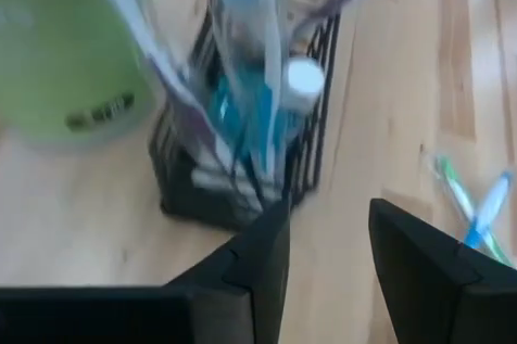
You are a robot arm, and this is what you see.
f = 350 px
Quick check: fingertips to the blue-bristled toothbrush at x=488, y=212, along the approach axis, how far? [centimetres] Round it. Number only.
15
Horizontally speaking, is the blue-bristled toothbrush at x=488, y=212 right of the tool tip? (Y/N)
Y.
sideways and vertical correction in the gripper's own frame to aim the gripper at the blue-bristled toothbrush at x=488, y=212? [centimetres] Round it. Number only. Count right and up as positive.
(14, -9)
